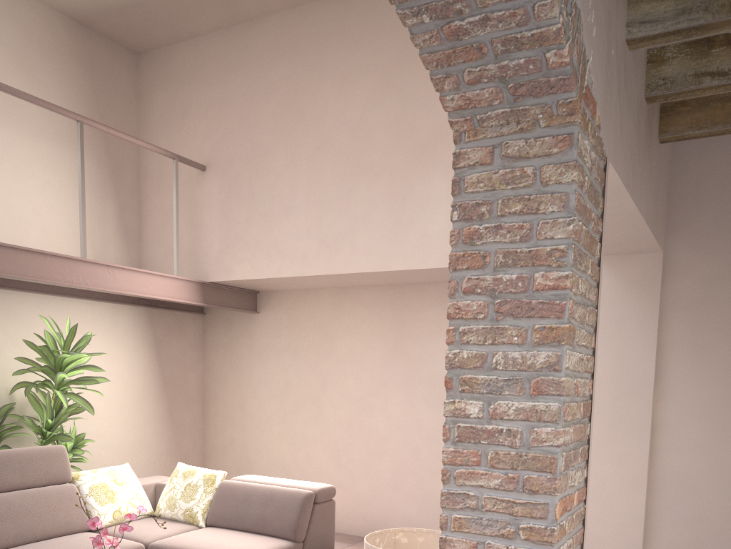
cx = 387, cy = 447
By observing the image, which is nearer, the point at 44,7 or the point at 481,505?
the point at 481,505

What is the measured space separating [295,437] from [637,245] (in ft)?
11.7

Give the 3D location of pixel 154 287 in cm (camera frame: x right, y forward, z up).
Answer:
(-186, 516, 128)

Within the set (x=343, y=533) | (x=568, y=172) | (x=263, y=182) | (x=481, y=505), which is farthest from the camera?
(x=343, y=533)

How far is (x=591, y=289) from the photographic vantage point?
218 centimetres

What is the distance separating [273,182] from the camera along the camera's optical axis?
17.1ft

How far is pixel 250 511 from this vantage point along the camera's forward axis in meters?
4.39

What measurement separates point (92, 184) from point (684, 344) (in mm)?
4865

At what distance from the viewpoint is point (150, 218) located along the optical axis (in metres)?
5.90

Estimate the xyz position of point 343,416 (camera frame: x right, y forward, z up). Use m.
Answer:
(-0.40, 5.90, 0.28)

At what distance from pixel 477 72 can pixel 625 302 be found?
2452 mm

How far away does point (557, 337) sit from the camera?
1.95 metres

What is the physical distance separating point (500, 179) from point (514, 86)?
252mm

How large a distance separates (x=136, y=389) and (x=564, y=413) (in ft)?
16.1

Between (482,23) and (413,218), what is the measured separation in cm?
304

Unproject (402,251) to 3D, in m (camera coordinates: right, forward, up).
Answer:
(0.11, 4.72, 1.43)

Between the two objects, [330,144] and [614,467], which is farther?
[330,144]

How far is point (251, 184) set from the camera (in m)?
5.32

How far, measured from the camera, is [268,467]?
6363mm

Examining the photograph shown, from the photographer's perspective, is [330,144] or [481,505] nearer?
[481,505]

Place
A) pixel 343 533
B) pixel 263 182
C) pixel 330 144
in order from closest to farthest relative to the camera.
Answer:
pixel 330 144
pixel 263 182
pixel 343 533

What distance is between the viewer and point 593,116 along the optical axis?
2020 mm

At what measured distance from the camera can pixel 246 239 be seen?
212 inches
